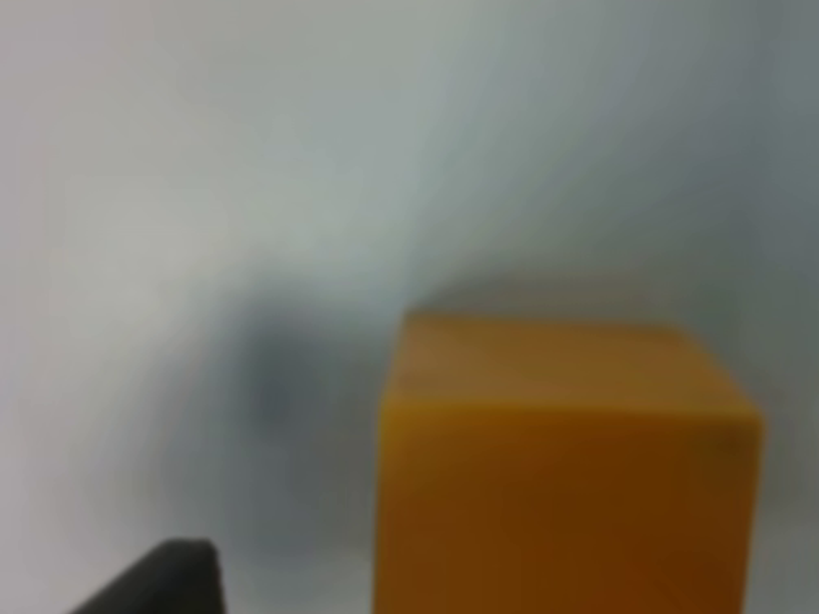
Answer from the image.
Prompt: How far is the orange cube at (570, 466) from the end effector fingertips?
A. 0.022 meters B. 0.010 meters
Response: A

